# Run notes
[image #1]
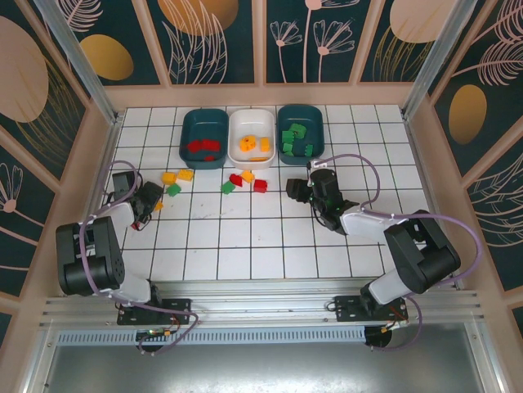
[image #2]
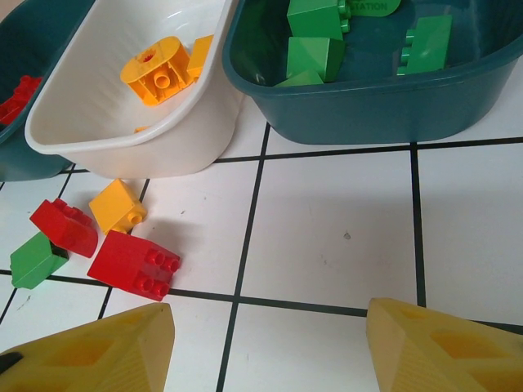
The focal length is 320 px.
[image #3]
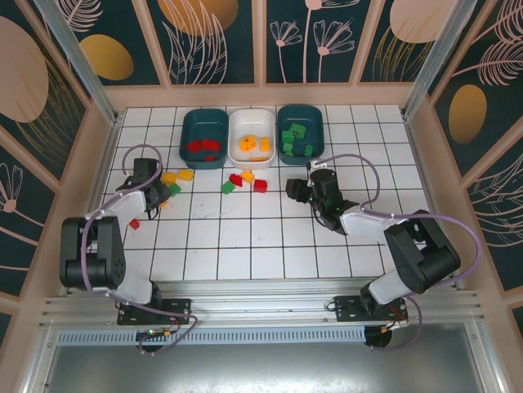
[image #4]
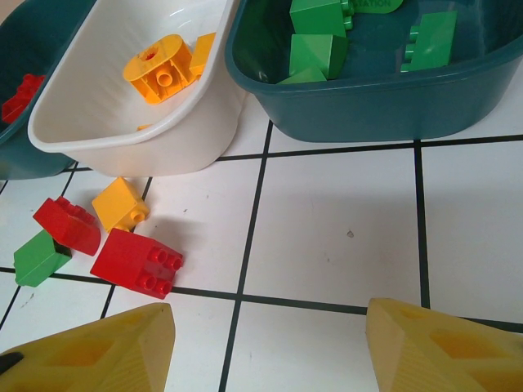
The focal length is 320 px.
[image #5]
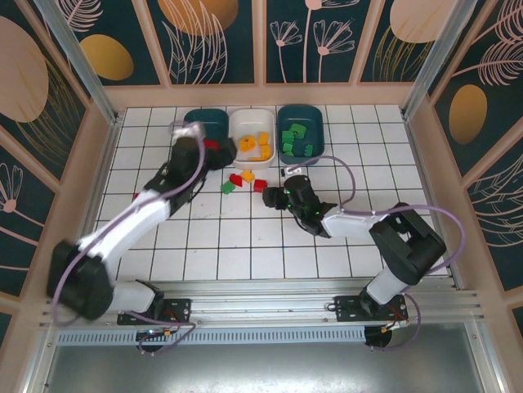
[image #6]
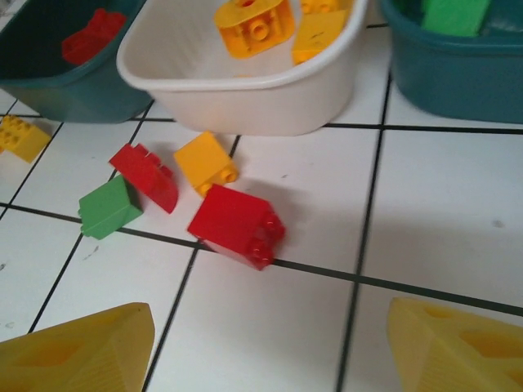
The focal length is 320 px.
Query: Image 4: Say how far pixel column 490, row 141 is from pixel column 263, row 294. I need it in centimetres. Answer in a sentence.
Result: That's roughly 15.5 centimetres.
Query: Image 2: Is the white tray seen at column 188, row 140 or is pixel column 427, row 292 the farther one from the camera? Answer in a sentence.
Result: I'd go with the white tray seen at column 188, row 140.
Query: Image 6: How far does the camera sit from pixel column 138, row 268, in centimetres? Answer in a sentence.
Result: The depth is 21.2 centimetres.
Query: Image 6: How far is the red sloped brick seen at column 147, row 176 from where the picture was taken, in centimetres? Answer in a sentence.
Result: It's 20.5 centimetres away.
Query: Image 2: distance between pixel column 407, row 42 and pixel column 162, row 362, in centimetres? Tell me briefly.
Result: Estimated: 21.7 centimetres.
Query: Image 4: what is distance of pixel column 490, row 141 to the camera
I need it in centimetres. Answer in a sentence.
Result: It's 18.0 centimetres away.
